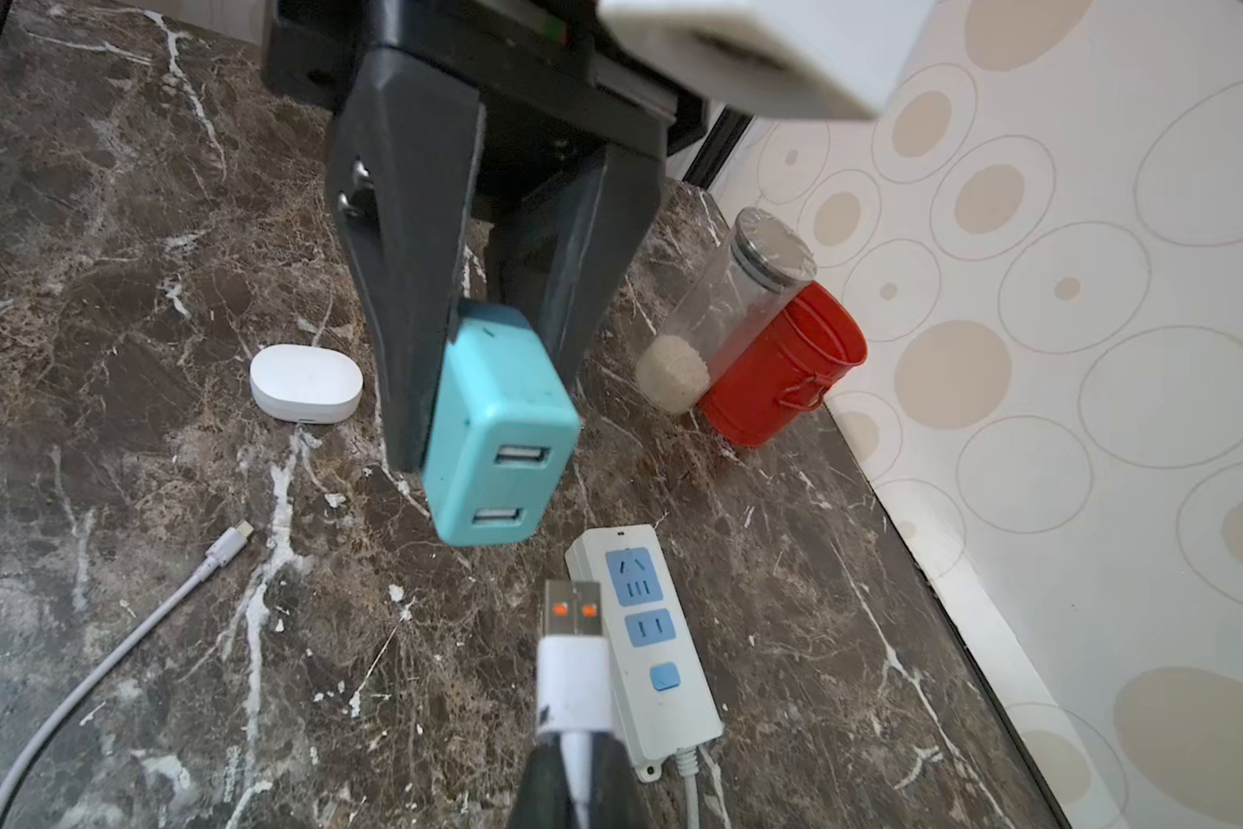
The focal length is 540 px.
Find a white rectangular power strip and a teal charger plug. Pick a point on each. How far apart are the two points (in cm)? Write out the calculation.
White rectangular power strip: pixel (666, 707), depth: about 30.2 cm
Teal charger plug: pixel (506, 425), depth: about 10.7 cm
Difference in the image plane: about 14.9 cm
Depth difference = 30.2 - 10.7 = 19.5 cm
Total distance = sqrt(difference in the image plane^2 + depth difference^2) = sqrt(14.9^2 + 19.5^2) = 24.5 cm
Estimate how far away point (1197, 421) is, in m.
0.408
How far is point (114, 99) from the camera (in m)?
0.386
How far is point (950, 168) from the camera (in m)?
0.546
